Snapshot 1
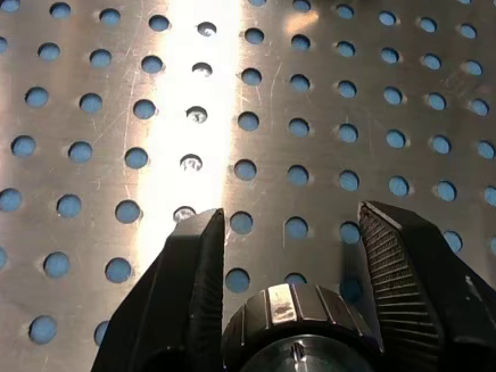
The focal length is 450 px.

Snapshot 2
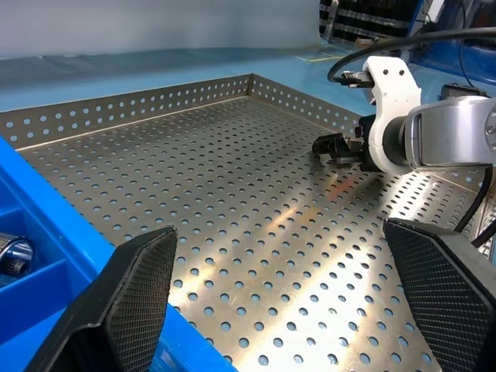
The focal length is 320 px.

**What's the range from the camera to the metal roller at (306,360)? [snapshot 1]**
86 millimeters

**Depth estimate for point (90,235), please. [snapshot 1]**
127 millimeters

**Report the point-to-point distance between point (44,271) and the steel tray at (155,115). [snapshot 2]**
318 millimeters

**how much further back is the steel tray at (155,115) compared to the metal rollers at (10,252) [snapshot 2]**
263 millimeters

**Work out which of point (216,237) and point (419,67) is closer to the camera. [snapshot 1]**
point (216,237)

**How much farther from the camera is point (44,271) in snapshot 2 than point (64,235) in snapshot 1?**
27 millimeters

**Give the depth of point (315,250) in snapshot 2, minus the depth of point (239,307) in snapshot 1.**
149 millimeters

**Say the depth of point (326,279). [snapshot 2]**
247 millimeters

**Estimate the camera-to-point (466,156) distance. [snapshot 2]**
240 millimeters

